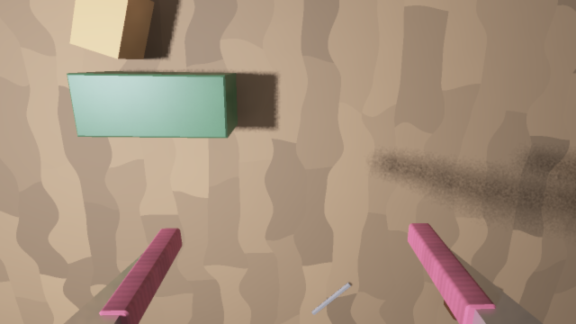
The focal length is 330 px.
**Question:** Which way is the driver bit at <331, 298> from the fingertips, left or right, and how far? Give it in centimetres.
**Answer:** right 4.0 centimetres

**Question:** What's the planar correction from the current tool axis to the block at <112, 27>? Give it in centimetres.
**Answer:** left 11.7 centimetres, up 7.8 centimetres

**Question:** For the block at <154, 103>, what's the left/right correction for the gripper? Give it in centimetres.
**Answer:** left 9.0 centimetres

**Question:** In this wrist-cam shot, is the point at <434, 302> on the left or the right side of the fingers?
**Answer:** right

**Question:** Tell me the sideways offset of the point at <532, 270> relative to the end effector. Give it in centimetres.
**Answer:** right 23.6 centimetres

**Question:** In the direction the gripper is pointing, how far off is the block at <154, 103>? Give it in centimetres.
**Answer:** roughly 11.1 centimetres

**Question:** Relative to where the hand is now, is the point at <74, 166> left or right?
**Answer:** left

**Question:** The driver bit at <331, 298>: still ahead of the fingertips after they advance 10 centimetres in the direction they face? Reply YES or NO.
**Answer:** YES

